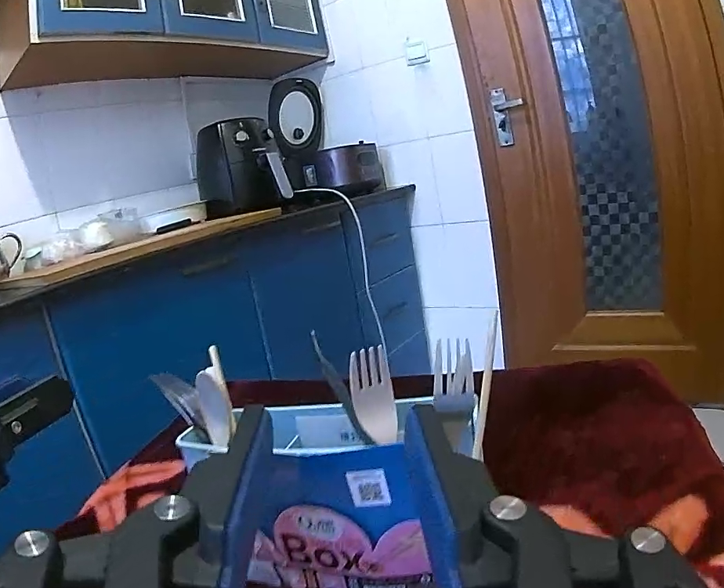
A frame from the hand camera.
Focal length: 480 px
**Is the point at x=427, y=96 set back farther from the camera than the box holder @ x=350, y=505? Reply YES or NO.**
YES

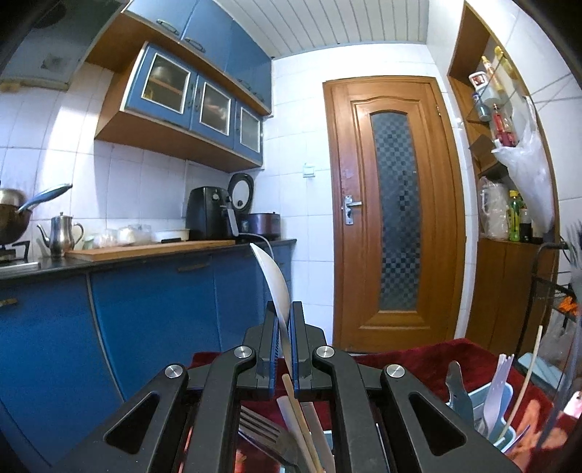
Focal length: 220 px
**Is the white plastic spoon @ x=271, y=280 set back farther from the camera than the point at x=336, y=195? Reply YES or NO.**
NO

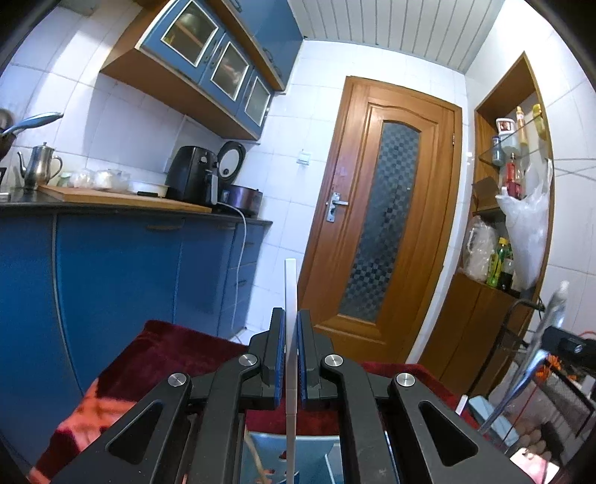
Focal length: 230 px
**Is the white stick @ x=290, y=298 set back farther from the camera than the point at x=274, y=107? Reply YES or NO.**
NO

